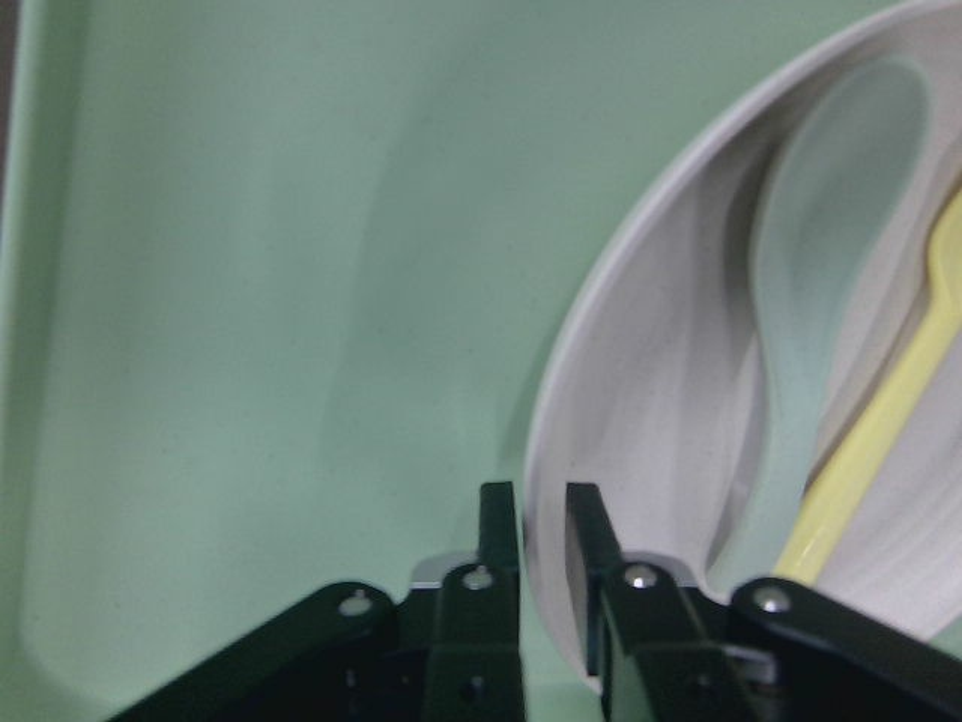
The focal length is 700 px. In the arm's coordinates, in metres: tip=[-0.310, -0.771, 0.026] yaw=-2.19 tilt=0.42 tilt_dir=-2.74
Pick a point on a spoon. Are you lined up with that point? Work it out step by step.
Spoon: pixel (839, 176)
Where the gripper would land: (539, 523)
Offset right in the picture ≈ 0.080 m
Offset up in the picture ≈ 0.070 m
Picture right, in the arm's axes = (cos(yaw), sin(yaw)) = (cos(-2.19), sin(-2.19)) = (-0.580, -0.814)
Picture up, in the arm's axes = (-sin(yaw), cos(yaw)) = (0.814, -0.580)
Move = offset right × picture right + offset up × picture up = 0.080 × (-0.580, -0.814) + 0.070 × (0.814, -0.580) = (0.011, -0.106) m
Target = tip + move = (-0.310, -0.771) + (0.011, -0.106) = (-0.299, -0.877) m
Length of the move = √(0.011² + (-0.106)²) = 0.107 m
Lined up (within 0.02 m)? 0.107 ≥ 0.02, so no
